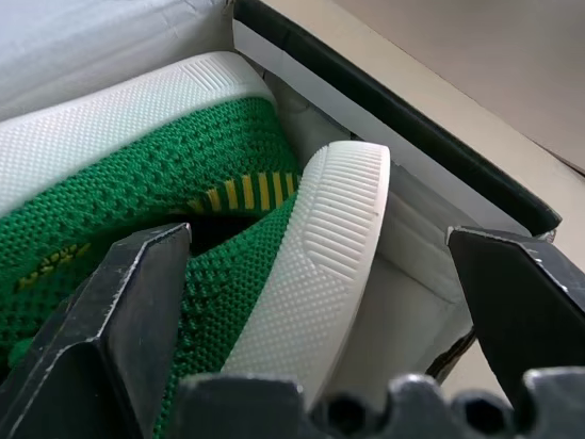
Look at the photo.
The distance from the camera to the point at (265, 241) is 10.2 centimeters.
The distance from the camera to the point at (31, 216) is 10.1 centimeters.
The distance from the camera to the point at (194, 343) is 9.4 centimeters.
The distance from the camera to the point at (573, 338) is 6.2 centimeters.
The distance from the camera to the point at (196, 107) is 12.1 centimeters.
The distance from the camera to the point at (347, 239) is 9.7 centimeters.
